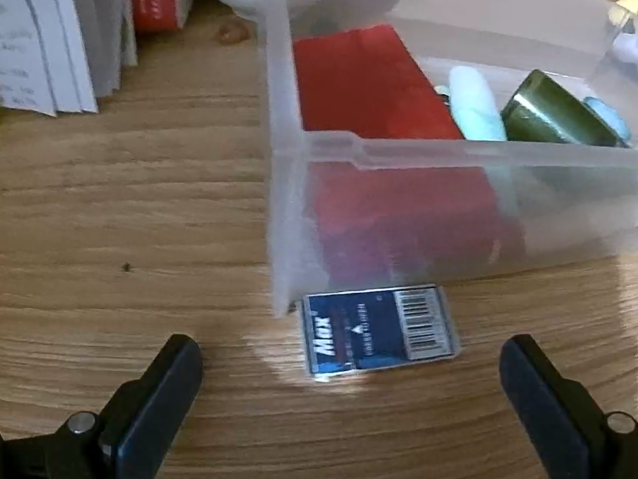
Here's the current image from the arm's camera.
Planning a pinch grasp on the flat blue card pack: how wide is it? Use cm. Reply in plain English.

For the flat blue card pack, the width is 2.7 centimetres.

What's the distance from my viewpoint to the wooden bench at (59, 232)? Use cm. Reply in plain English.

From where the picture was taken, the wooden bench is about 13.0 centimetres away.

